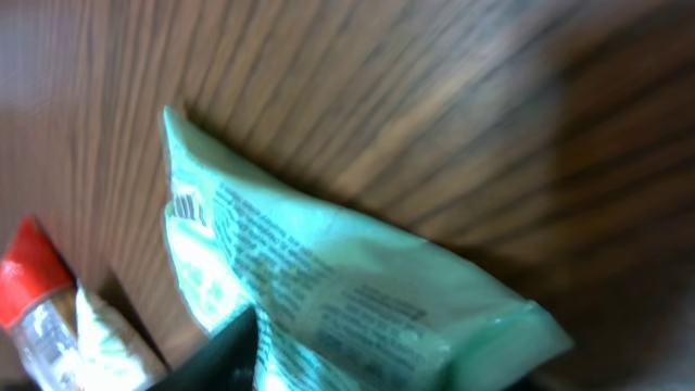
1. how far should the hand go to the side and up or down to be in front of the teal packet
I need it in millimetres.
Shift 10 mm to the right and 13 mm up.
